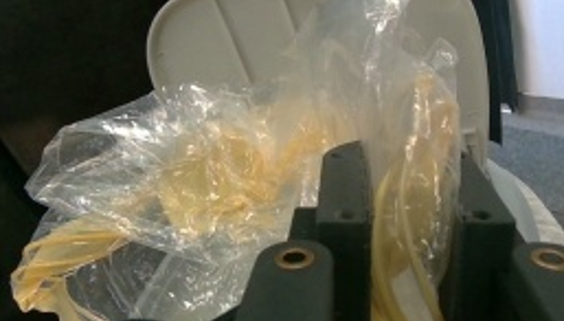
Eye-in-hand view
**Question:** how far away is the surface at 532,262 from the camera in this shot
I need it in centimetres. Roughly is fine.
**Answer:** 7 cm

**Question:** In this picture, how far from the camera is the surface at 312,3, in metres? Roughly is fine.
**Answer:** 0.22 m

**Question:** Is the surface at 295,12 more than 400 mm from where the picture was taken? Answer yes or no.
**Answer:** No

